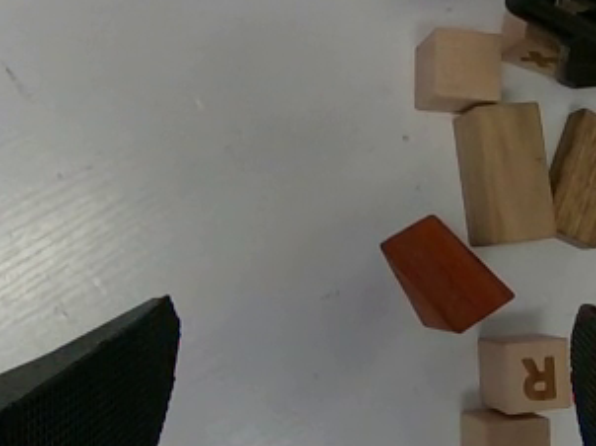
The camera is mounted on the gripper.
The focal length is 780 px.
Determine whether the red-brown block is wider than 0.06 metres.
No.

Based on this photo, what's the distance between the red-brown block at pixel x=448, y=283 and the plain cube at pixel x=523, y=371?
0.049 metres.

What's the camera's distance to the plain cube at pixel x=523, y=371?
0.325 metres.

